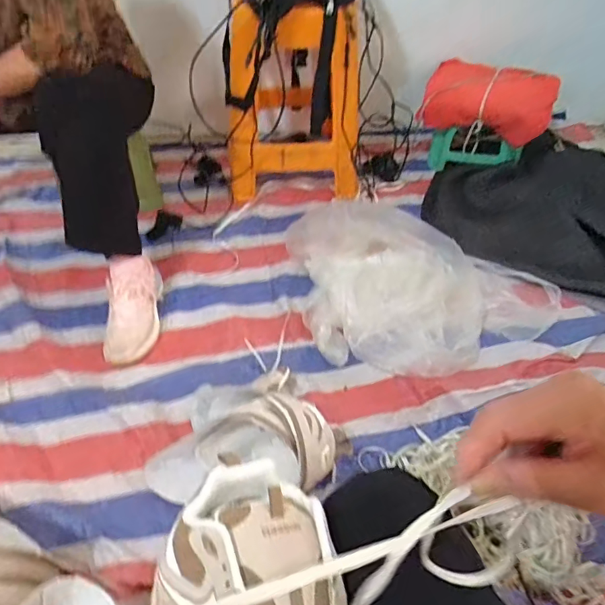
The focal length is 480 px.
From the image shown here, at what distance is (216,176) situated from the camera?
1353mm

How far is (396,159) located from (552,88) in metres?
0.426

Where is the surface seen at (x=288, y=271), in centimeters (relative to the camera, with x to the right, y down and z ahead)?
(-3.5, -7.7, 117.0)

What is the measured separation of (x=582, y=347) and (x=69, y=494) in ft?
3.356

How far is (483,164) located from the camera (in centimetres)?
136.2

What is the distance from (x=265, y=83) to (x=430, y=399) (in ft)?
3.417

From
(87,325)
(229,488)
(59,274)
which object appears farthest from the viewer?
(59,274)

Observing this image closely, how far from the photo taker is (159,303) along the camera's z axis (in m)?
1.068

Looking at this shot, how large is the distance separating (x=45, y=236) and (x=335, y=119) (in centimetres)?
79.5

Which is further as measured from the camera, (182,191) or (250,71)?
(182,191)

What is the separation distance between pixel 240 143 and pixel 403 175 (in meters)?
0.578

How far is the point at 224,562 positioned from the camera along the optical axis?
357mm

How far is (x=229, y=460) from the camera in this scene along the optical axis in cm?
47.2

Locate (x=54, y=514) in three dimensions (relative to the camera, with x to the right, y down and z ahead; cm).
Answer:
(-39.2, 33.4, 75.7)

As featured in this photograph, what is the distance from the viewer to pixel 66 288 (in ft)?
3.672

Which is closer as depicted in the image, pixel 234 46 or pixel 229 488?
pixel 229 488

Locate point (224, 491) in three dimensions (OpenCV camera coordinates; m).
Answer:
(-0.072, 0.174, 0.443)

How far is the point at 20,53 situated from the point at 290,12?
0.578 metres

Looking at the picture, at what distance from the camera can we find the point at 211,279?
1177 mm

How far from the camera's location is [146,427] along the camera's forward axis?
0.879 metres

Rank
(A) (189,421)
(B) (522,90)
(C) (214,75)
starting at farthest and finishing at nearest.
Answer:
(C) (214,75) > (B) (522,90) > (A) (189,421)

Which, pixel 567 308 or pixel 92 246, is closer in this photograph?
pixel 92 246

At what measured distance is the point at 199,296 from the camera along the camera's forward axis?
3.598ft
